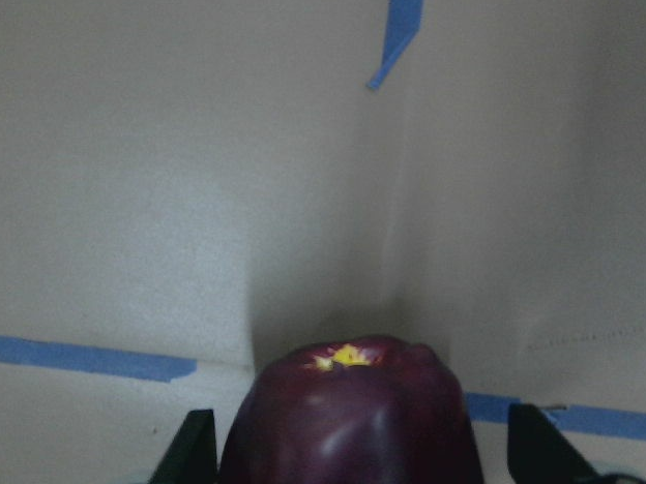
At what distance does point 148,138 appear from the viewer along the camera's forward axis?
151 millimetres

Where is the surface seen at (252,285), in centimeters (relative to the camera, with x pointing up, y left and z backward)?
(-1.4, 2.3, -15.7)

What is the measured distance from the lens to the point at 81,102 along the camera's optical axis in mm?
151

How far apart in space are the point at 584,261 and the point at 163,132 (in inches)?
5.41

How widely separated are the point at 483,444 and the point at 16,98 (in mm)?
190

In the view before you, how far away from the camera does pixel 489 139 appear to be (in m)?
0.144

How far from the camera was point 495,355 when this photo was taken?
0.508 ft

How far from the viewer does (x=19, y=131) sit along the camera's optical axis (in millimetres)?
154

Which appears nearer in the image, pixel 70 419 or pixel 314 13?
pixel 314 13

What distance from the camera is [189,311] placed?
16.0cm

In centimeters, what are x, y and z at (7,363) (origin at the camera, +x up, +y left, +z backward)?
(-4.3, 11.1, -16.8)

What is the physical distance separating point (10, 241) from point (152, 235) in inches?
1.93

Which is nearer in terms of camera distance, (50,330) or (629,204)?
(629,204)

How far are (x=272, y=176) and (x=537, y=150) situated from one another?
0.081 metres

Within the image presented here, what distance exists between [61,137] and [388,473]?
14.0 cm

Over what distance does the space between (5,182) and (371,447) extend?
0.463 feet

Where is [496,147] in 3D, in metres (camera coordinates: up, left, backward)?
(0.029, -0.052, -0.144)

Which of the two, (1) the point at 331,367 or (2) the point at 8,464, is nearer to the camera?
(1) the point at 331,367

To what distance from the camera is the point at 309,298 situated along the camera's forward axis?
0.512ft

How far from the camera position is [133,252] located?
158 millimetres

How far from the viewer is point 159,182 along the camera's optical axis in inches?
6.03
